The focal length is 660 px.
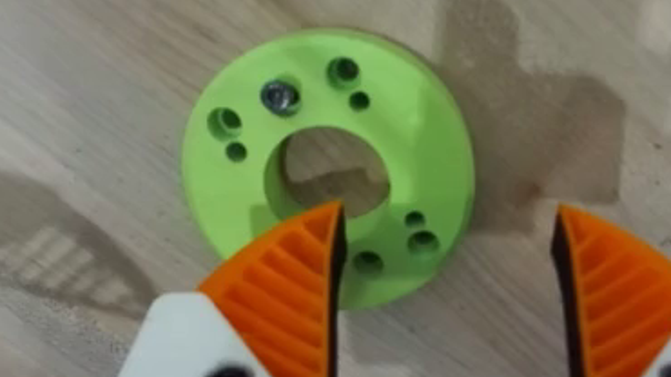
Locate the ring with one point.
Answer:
(329,169)

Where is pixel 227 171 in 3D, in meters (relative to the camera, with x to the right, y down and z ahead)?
(-0.032, -0.005, 0.208)

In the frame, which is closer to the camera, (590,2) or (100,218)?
(590,2)

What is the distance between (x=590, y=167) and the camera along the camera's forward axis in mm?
208

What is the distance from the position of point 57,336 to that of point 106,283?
1.28 inches

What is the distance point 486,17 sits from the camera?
197mm

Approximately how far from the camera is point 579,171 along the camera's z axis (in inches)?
8.23

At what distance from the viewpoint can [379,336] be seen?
24.5 centimetres

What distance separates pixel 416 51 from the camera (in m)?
0.204

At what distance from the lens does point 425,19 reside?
0.201 metres

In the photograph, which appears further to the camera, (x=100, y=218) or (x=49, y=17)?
(x=100, y=218)

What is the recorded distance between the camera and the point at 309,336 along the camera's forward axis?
0.540 feet

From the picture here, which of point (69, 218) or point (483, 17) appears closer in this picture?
point (483, 17)

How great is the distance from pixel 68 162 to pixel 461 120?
13.3cm

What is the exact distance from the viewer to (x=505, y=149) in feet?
0.692

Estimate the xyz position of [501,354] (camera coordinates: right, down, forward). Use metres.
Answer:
(0.062, 0.062, 0.239)

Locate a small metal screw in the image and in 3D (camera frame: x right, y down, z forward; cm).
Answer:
(282, 95), at (-1.5, -2.6, 19.5)

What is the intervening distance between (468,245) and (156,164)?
108mm

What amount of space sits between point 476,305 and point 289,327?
9.1 centimetres
